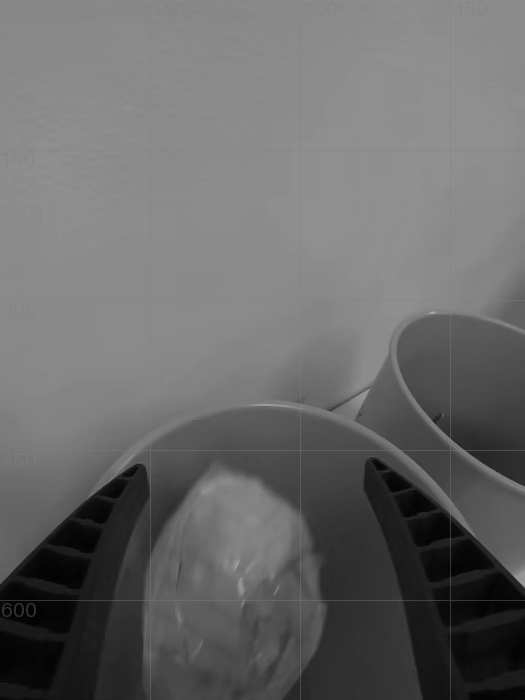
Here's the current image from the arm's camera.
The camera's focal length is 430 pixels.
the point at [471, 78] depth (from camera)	32.2 centimeters
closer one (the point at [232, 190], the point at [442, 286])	the point at [232, 190]
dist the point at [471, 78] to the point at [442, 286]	26.0 centimeters
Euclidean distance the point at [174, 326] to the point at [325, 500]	14.1 centimeters
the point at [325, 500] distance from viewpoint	24.7 centimeters
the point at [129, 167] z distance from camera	19.8 centimeters
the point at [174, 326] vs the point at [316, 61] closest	the point at [316, 61]
